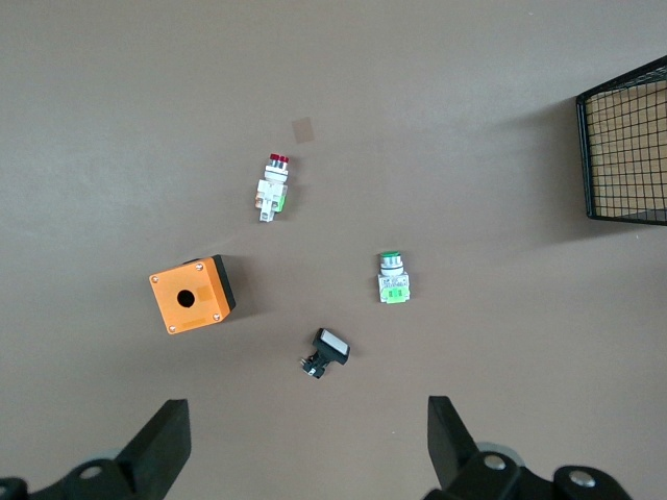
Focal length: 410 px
Q1. Side offset from my fingertips to the orange box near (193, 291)?
1: right 159 millimetres
2: left 159 millimetres
A1. 2

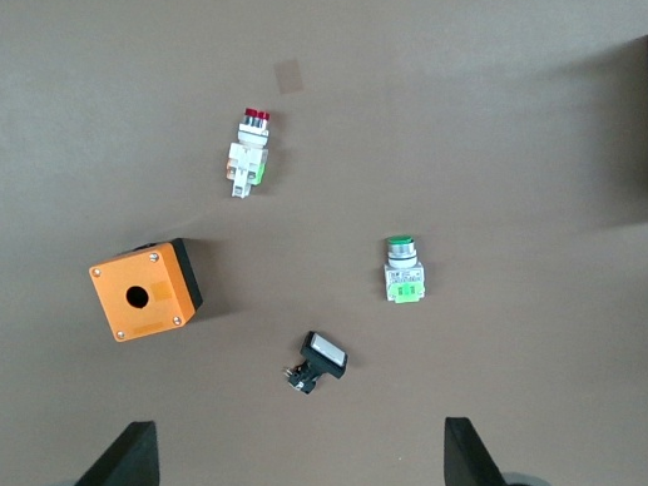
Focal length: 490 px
Q2. Side offset from my fingertips to the orange box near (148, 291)?
1: right 160 millimetres
2: left 160 millimetres
A2. 2

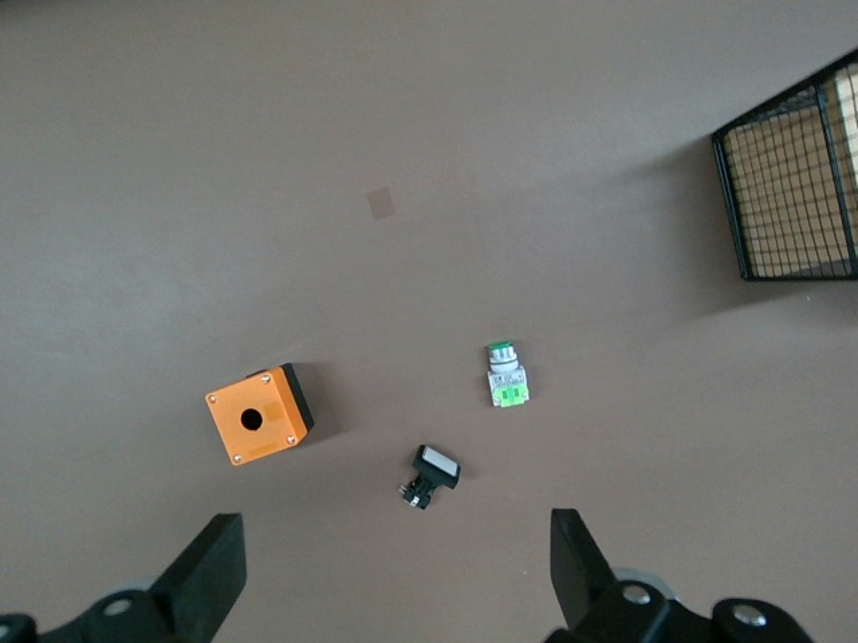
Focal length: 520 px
Q3. Side offset from my fingertips to the orange box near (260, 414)?
1: left 157 millimetres
2: right 157 millimetres
A3. 1

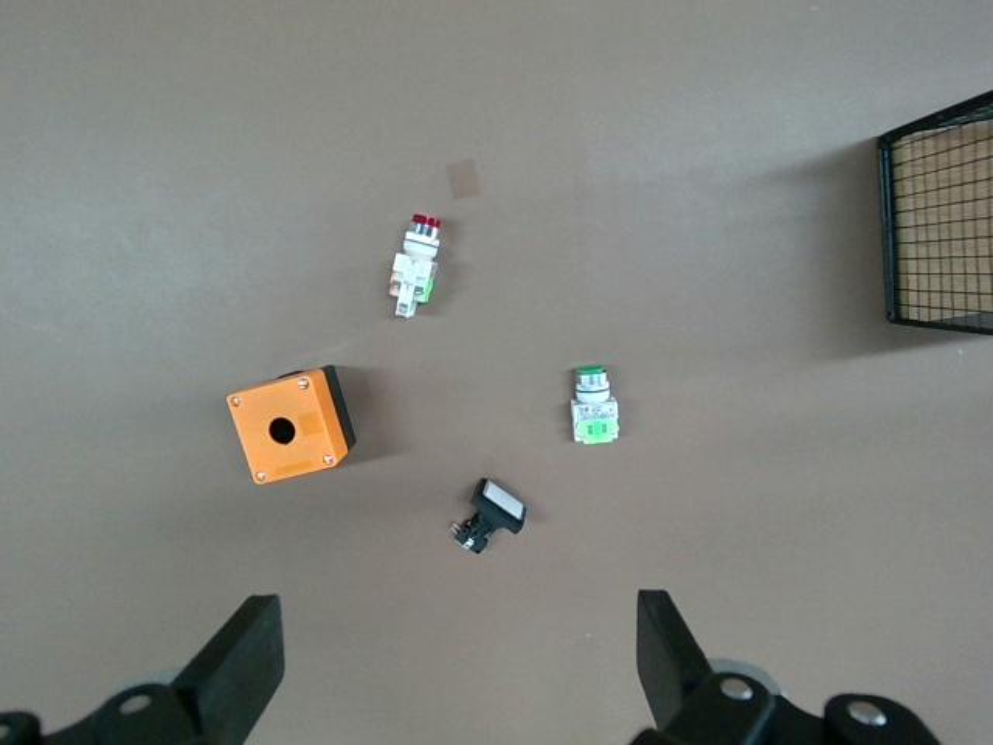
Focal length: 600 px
Q4. Side offset from my fingertips to the orange box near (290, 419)?
1: right 154 millimetres
2: left 154 millimetres
A4. 2

